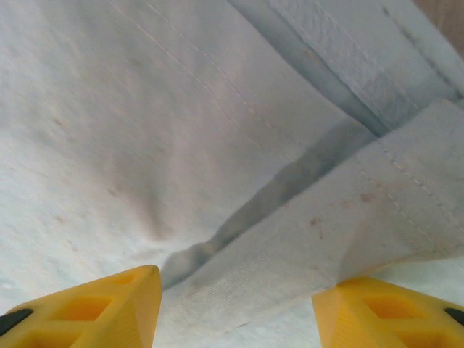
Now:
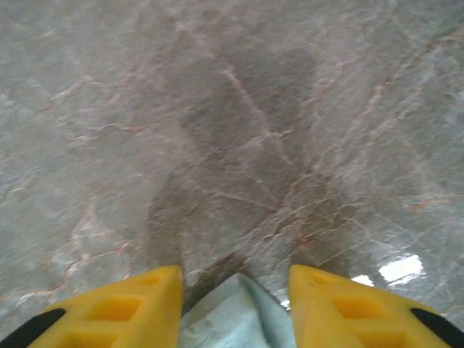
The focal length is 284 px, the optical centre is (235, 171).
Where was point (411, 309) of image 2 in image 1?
on the gripper
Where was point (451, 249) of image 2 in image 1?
out of view
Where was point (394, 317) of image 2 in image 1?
on the gripper
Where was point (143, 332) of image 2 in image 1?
on the gripper
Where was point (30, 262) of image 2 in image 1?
out of view
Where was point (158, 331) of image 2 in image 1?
on the gripper
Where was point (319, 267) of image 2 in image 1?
moved
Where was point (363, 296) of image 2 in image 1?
on the gripper
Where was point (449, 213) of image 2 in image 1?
out of view
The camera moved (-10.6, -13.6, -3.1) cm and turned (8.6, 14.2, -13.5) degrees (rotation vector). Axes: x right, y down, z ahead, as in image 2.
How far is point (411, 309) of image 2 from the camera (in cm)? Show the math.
Match in image 1: it moves with the camera, so can't triangulate
Depth ≈ 6.3 cm
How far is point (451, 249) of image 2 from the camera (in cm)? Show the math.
Match in image 1: out of view, so can't triangulate
Depth ≈ 8.5 cm
